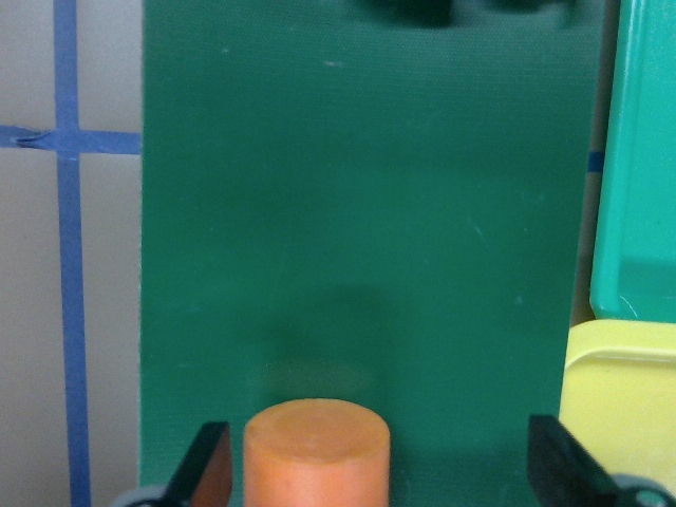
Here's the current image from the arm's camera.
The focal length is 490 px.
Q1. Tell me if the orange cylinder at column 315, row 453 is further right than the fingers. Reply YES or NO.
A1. NO

